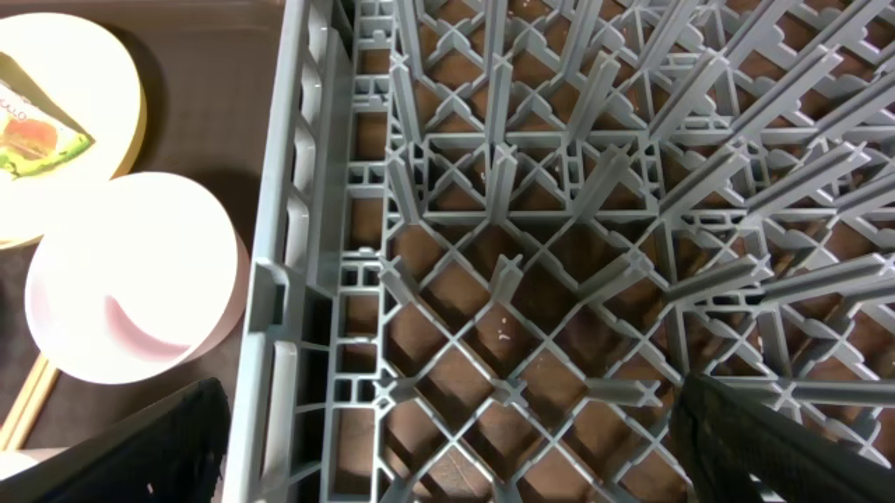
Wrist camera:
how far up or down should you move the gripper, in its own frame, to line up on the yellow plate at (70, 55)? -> Shift 64 millimeters up.
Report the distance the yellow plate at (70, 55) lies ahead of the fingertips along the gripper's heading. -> Approx. 289 millimeters.
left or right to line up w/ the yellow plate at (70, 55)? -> The yellow plate at (70, 55)? left.
